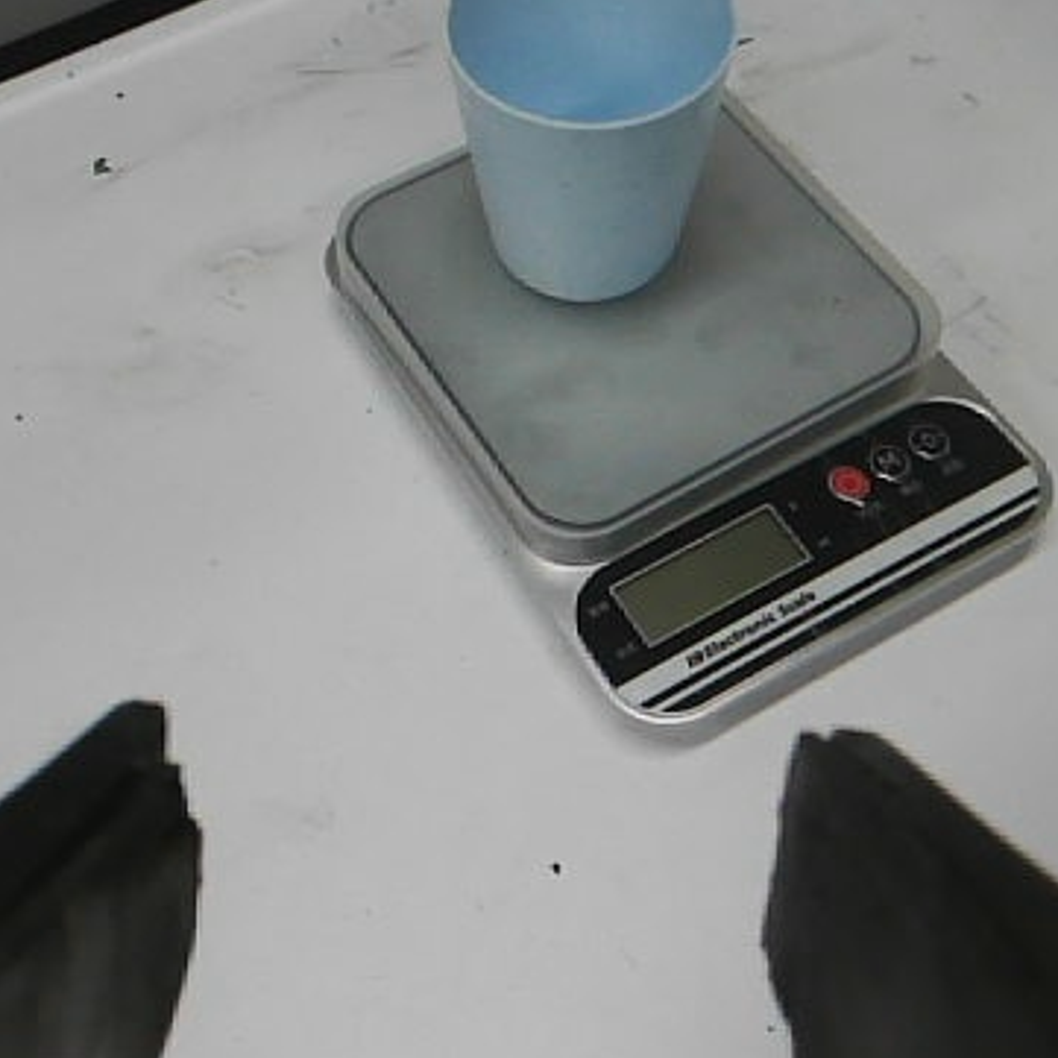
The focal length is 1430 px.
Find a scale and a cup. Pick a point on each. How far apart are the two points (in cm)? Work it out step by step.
Scale: pixel (737, 464), depth: about 39.9 cm
Cup: pixel (587, 33), depth: about 40.3 cm
Difference in the image plane: about 12.8 cm
Depth difference = 40.3 - 39.9 = 0.4 cm
Total distance = sqrt(difference in the image plane^2 + depth difference^2) = sqrt(12.8^2 + 0.4^2) = 12.8 cm
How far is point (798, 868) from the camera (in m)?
0.12
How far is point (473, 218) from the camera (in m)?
0.44
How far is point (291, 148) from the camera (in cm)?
51.6
